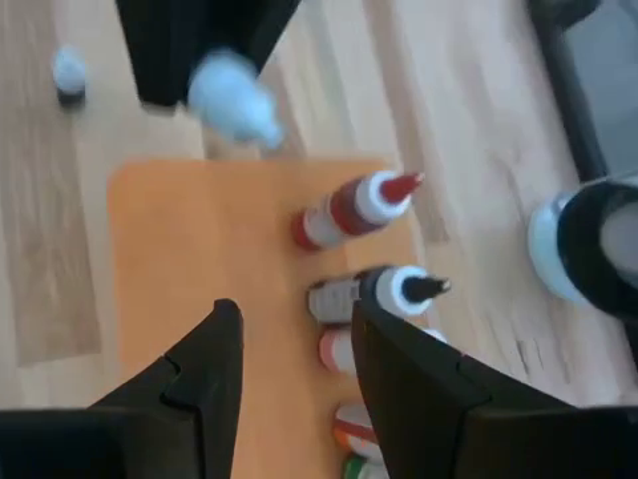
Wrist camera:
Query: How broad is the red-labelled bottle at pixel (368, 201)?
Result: 32 mm
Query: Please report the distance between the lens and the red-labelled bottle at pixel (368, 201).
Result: 241 mm
